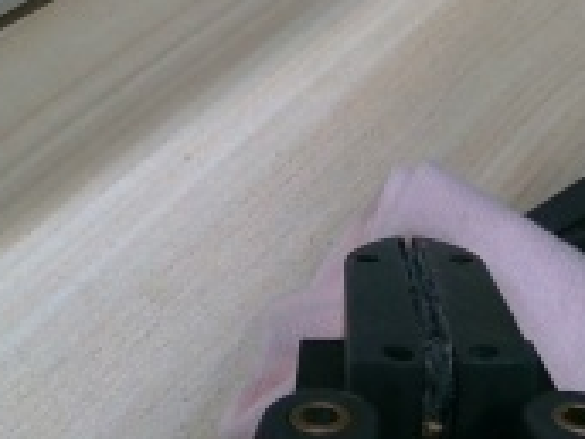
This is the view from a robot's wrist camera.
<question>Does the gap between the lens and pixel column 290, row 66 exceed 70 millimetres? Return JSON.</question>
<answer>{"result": true}</answer>
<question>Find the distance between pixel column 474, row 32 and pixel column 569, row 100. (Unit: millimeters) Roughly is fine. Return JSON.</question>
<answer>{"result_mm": 28}</answer>
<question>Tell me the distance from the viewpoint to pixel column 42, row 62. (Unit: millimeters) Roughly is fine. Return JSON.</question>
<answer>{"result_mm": 160}</answer>
